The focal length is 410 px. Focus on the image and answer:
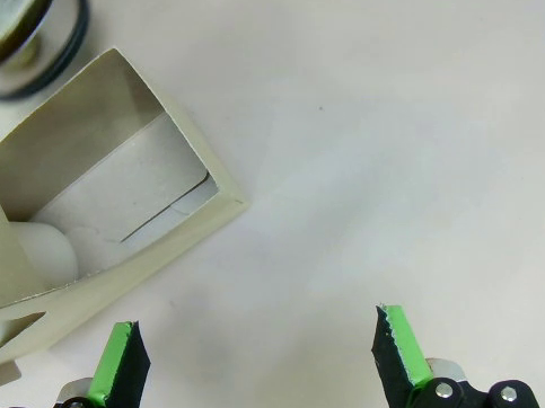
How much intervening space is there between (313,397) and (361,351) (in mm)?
41

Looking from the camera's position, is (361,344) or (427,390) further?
(361,344)

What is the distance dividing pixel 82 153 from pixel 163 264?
8.4 centimetres

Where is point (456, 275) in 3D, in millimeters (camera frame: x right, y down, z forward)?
(111, 42, 227)

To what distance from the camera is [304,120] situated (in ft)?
0.81

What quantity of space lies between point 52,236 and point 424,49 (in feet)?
0.88

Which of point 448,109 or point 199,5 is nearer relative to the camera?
point 448,109

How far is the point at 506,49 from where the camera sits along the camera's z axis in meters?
0.24

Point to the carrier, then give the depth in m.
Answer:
[62, 232], 0.254 m

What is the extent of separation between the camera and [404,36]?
24.6cm

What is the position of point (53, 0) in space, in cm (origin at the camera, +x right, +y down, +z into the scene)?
(-11.5, -11.0, 17.7)

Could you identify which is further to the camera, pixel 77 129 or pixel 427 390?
pixel 77 129

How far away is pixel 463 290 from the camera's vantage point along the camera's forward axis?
225mm

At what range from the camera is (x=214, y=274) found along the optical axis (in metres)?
0.24

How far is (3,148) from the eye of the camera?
169 mm

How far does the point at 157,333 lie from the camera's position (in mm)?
242

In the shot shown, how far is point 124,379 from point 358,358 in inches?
6.24

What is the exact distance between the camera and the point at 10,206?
222 mm
